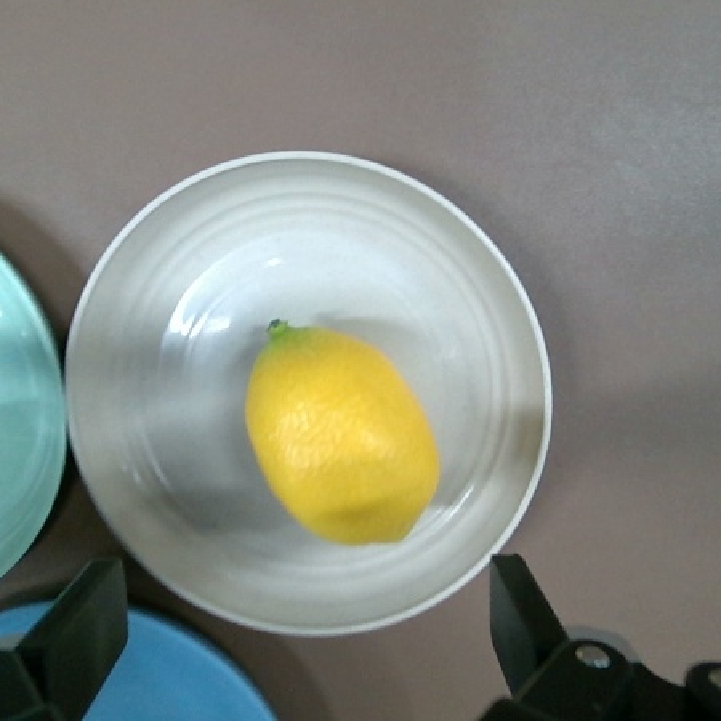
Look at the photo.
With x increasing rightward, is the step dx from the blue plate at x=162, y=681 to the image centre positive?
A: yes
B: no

A

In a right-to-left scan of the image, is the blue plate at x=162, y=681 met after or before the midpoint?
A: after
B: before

A

